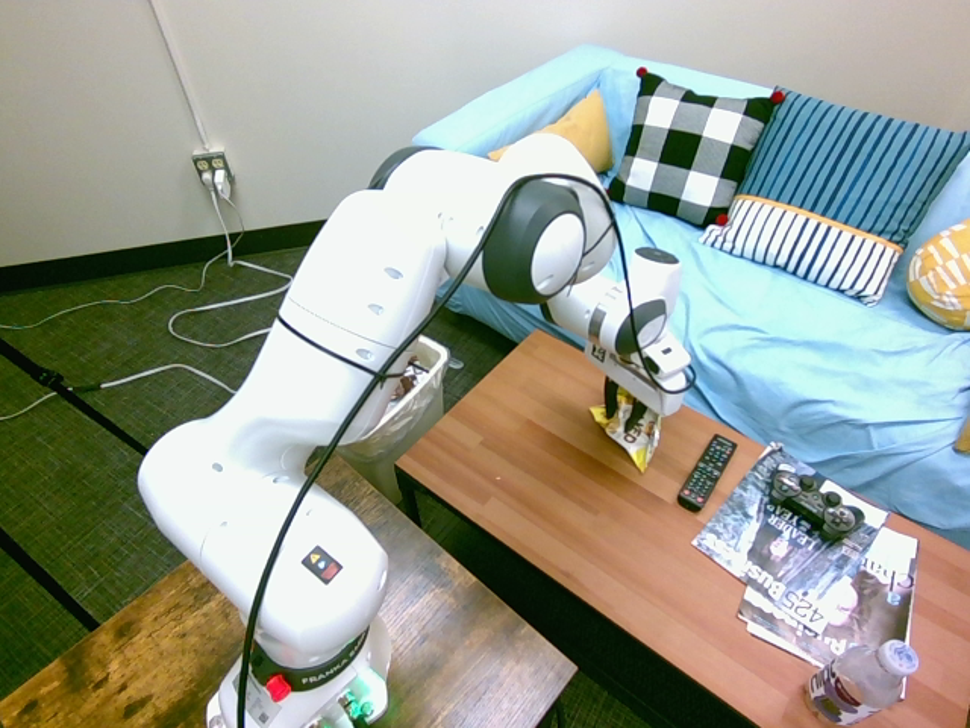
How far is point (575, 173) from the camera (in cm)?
54.6
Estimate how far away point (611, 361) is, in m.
1.02
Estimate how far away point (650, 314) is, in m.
0.82
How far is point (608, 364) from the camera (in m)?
1.03
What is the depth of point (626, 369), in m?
1.00
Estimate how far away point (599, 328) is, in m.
0.84
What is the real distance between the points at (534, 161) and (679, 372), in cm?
50.4
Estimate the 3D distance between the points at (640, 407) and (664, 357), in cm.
12.4
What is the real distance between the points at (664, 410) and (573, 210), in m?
0.56
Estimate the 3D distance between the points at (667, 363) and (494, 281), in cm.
51.5
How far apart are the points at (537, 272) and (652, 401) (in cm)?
57.2
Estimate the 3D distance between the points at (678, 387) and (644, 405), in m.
0.09
